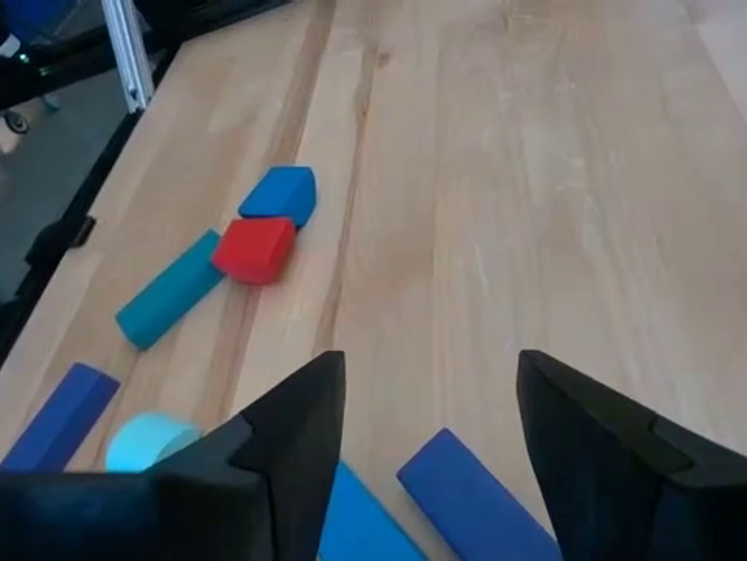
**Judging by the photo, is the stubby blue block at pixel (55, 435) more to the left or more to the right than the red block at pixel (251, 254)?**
left

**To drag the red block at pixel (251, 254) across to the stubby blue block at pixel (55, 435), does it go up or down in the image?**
down

